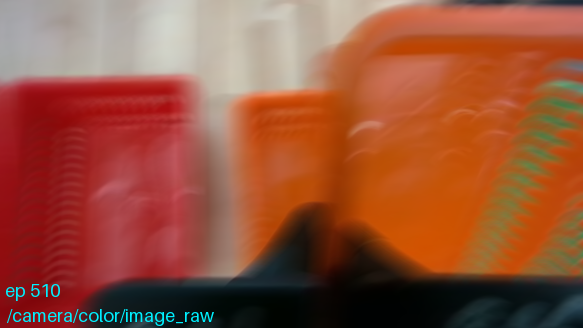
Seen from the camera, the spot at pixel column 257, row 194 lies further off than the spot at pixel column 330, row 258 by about 171 millimeters.
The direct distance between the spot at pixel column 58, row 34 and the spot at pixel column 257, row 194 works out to 250 millimeters.
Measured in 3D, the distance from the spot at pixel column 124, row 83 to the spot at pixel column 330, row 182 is 186 millimeters.
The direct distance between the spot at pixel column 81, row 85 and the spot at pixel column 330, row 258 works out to 204 millimeters.
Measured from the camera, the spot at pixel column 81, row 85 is 190 millimeters away.
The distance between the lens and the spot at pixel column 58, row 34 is 281 millimeters.
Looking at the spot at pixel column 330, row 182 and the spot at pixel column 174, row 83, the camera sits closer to the spot at pixel column 330, row 182.
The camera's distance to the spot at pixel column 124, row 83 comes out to 194 millimeters.
